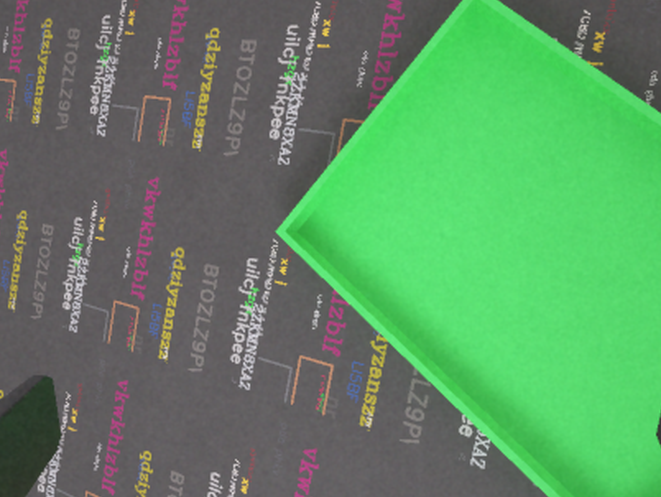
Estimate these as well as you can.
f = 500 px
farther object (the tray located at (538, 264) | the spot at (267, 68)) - the spot at (267, 68)
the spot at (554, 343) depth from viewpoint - 11.6 in
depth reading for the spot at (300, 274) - 13.7 in
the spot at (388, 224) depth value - 12.8 in
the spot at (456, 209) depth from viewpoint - 12.3 in
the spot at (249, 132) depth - 14.1 in
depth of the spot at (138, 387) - 15.4 in
